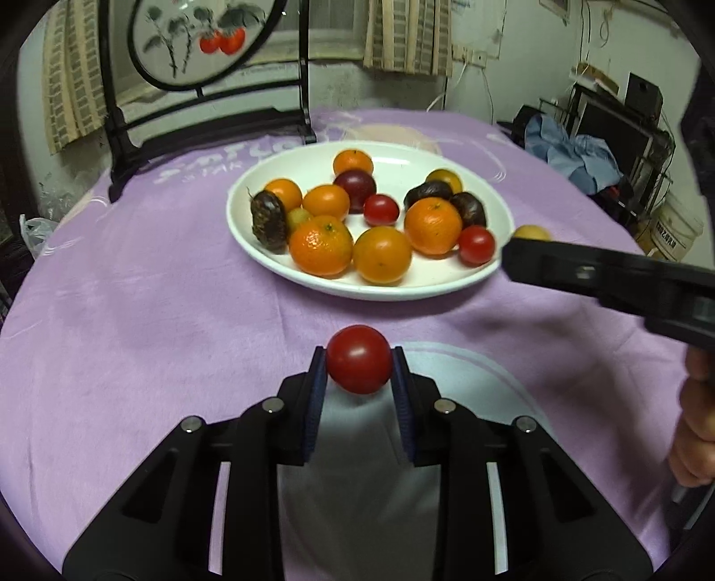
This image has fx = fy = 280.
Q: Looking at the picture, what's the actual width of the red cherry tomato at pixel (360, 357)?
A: 2.7 centimeters.
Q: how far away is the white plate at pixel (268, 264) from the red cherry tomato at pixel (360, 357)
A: 8.3 centimeters.
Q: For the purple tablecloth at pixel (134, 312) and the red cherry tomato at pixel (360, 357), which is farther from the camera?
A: The purple tablecloth.
